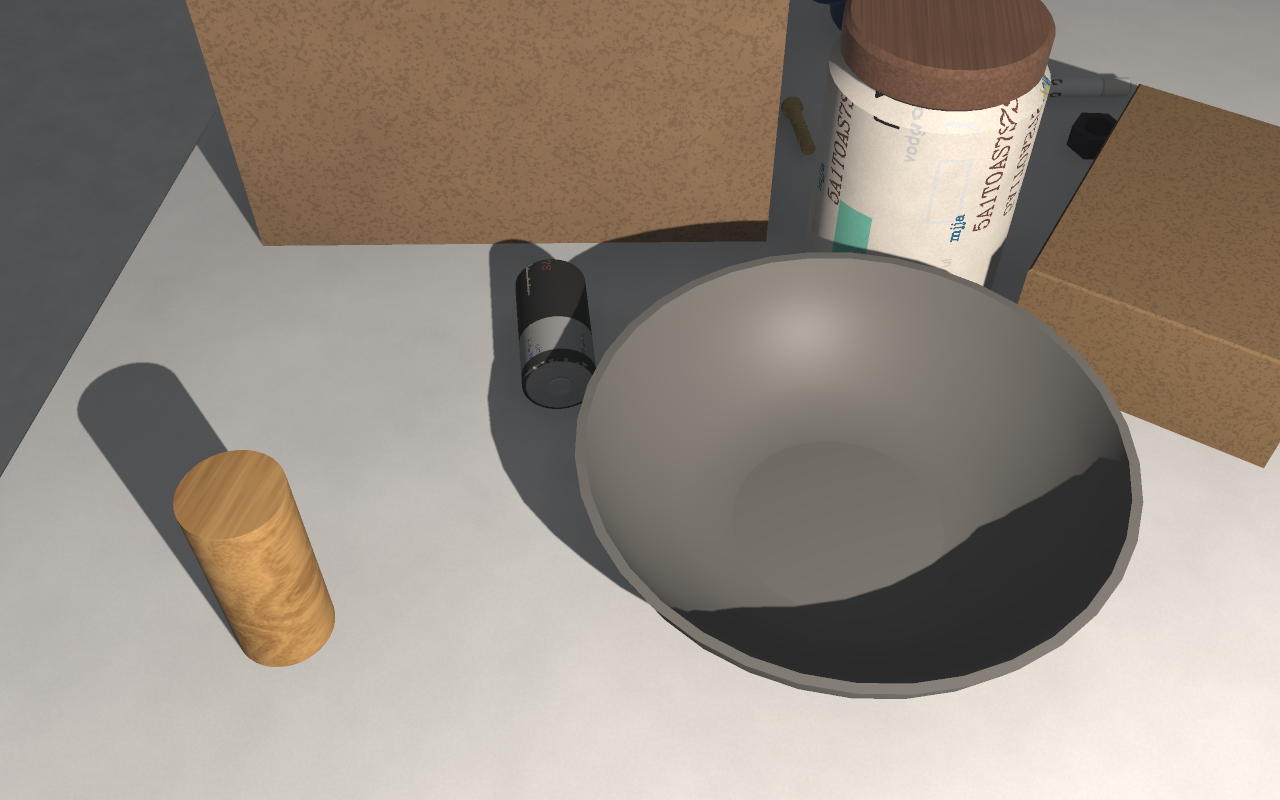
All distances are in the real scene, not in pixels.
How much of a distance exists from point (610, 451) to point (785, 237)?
0.15 m

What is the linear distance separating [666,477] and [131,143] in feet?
6.17

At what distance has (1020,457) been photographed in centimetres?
39.4

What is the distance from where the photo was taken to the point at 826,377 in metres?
0.42

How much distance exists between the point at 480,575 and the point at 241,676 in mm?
76

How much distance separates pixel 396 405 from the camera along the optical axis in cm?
43.3

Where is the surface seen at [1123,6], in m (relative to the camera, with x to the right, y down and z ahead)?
(0.236, -0.192, 0.599)

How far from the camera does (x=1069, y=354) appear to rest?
38.5 cm

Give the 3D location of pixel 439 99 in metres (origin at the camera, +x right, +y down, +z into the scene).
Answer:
(-0.071, -0.107, 0.437)

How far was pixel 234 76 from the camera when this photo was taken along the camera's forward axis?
42.9 cm

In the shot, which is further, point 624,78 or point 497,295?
point 497,295

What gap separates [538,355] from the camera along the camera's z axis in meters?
0.41

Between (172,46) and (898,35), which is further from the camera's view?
(172,46)

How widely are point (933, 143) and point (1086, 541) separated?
0.430 feet

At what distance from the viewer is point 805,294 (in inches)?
16.53

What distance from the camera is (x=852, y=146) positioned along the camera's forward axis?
0.41 meters

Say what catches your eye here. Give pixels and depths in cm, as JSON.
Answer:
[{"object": "bowl", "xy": [858, 474], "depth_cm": 40.7}, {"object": "jar", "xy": [929, 130], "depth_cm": 38.5}]

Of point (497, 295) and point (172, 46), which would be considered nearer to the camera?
point (497, 295)
